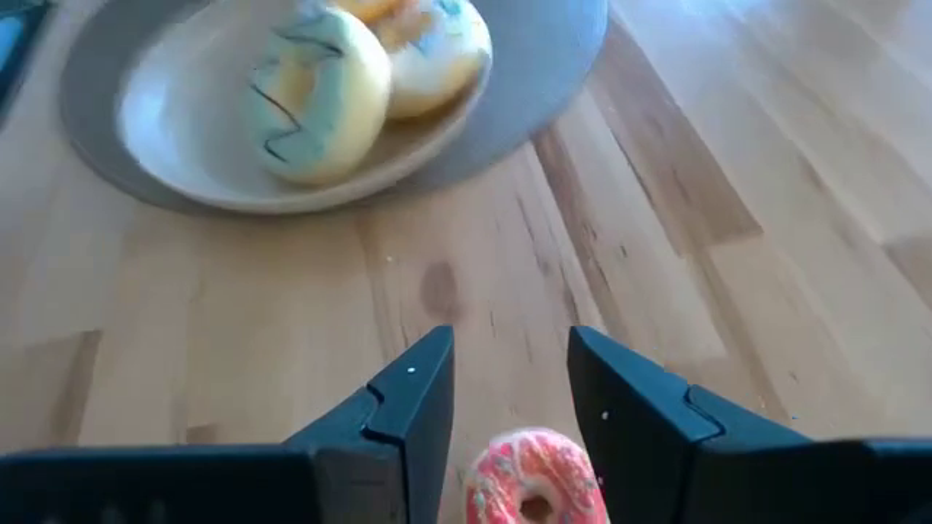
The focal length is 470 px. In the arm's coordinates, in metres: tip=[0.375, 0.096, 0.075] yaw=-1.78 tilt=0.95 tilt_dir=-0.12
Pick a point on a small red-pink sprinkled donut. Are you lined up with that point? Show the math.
Small red-pink sprinkled donut: at (532, 476)
Spot straight below the gripper: (528, 425)
Gap right in the picture: about 0.000 m
Gap up in the picture: about -0.017 m
Picture right, in the arm's axes = (cos(yaw), sin(yaw)) = (cos(-1.78), sin(-1.78)) = (-0.208, -0.978)
Picture up, in the arm's axes = (-sin(yaw), cos(yaw)) = (0.978, -0.208)
Move = gap right * picture right + gap up * picture up = 0.000 * (-0.208, -0.978) + (-0.017) * (0.978, -0.208) = (-0.017, 0.004) m
Target = tip + move = (0.375, 0.096) + (-0.017, 0.004) = (0.358, 0.100) m
Length of the move = sqrt((-0.017)^2 + 0.004^2) = 0.017 m
Lined up (within 0.02 m)? 0.017 < 0.02, so yes
